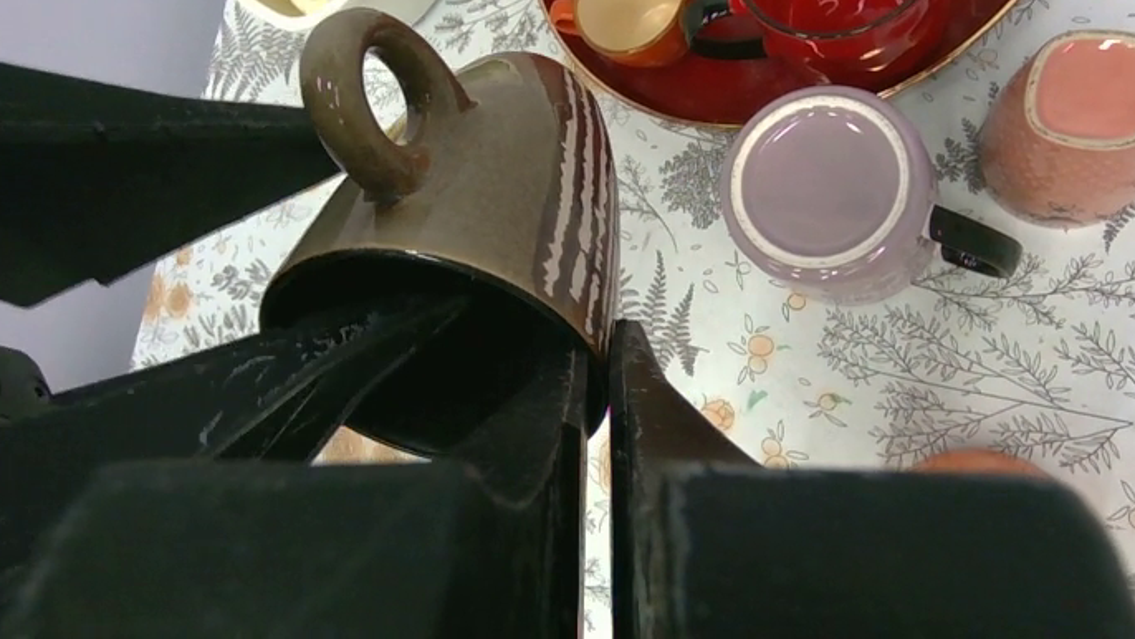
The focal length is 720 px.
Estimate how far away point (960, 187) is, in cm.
34.1
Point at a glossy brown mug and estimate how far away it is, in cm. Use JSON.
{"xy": [469, 192], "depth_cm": 12.4}
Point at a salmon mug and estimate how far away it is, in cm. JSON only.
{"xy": [1096, 116], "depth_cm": 24.4}
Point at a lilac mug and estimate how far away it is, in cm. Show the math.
Position in the image: (823, 186)
Edges: (784, 282), (927, 154)
Span in the image = sqrt((927 - 784)^2 + (282 - 154)^2) = 192 px
Physical span ≈ 7.3 cm
Depth = focal length * physical span / span in the image = 720 * 7.3 / 192 = 27.4 cm
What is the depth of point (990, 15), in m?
0.326
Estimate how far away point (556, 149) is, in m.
0.146
